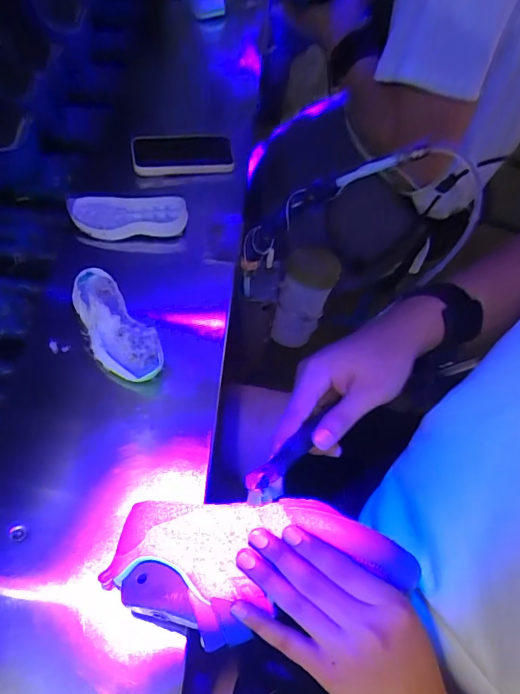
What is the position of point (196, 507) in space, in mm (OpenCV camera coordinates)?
(-51, 131, 313)

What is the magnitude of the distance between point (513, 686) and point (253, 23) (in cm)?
115.5

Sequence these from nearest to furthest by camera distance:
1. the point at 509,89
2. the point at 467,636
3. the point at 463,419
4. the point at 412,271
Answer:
the point at 467,636, the point at 463,419, the point at 509,89, the point at 412,271

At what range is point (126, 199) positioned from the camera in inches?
26.21

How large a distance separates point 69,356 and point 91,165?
0.495 m

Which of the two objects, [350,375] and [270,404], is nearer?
[350,375]

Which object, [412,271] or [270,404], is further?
[412,271]

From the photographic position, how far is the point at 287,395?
0.691 meters

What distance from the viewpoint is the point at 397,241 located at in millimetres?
877

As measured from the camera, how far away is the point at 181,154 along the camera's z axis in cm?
79.9

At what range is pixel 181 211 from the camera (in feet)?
2.154

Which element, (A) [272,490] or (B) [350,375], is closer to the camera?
(A) [272,490]

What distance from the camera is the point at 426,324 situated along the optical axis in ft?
1.319

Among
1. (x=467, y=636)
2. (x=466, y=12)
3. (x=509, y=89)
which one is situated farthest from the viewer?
(x=509, y=89)

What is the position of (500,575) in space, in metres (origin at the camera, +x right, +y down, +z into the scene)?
(0.152, 0.152, 0.273)

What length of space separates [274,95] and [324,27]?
31.7cm

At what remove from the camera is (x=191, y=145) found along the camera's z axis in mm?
809

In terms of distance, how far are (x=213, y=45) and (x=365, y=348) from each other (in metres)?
0.871

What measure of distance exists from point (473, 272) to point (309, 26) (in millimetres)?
548

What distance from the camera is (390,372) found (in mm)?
380

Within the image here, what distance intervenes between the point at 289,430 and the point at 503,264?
23.1cm

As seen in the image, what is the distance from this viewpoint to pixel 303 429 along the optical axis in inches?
14.14

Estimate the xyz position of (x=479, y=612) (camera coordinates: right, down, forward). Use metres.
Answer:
(0.148, 0.186, 0.280)
